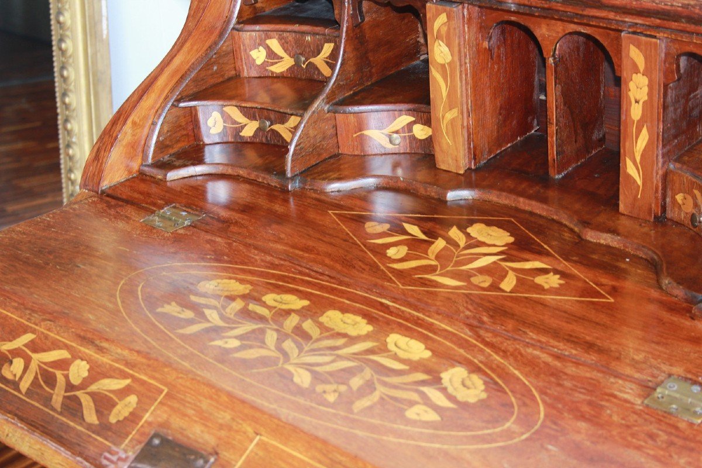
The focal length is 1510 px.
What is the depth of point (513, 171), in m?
1.797
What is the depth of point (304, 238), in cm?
169.8
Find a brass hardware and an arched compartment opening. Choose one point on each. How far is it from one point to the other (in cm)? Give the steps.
Brass hardware: pixel (172, 218), depth: about 176.0 cm
Arched compartment opening: pixel (506, 89), depth: about 182.4 cm
Gap in the image plane: about 42.6 cm
Depth gap = 182.4 - 176.0 = 6.4 cm
Distance = sqrt(gap in the image plane^2 + depth gap^2) = sqrt(42.6^2 + 6.4^2) = 43.1 cm
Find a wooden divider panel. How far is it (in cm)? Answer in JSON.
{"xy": [642, 127], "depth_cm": 160.9}
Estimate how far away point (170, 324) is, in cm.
154.9
